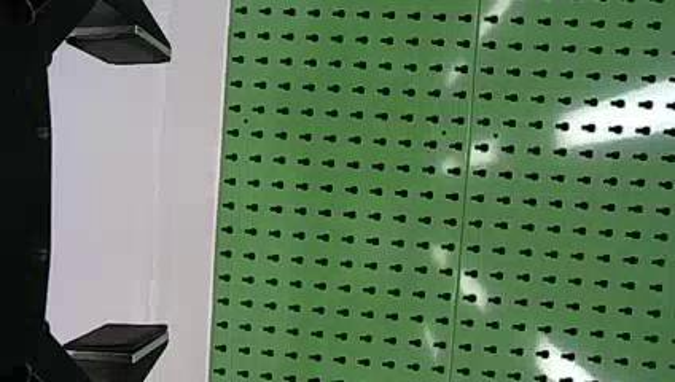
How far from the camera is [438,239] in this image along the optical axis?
68.1 cm

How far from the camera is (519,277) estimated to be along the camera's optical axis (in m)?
0.675

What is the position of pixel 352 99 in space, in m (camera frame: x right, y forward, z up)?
(0.027, 0.684, 0.189)

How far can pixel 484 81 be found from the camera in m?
0.666

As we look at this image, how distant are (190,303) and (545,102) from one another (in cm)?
77.0

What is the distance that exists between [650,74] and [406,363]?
730mm

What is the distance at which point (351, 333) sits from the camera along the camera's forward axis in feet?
2.288

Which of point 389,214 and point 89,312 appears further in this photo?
point 389,214

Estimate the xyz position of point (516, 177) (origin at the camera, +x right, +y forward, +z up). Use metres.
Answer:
(0.346, 0.667, 0.033)

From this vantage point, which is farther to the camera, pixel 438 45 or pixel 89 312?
pixel 438 45

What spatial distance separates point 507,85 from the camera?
66.3 centimetres

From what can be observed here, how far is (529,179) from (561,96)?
0.170 meters

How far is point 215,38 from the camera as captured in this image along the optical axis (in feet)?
2.143

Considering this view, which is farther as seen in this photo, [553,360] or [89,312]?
[553,360]

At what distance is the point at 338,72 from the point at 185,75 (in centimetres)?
28.4

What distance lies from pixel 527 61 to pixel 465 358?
598 mm

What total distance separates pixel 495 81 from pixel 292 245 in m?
0.516

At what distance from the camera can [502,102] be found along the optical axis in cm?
66.5

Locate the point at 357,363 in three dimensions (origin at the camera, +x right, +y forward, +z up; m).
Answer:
(0.037, 0.697, -0.346)

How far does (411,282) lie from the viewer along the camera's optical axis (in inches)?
27.04

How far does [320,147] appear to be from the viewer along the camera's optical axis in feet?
2.267
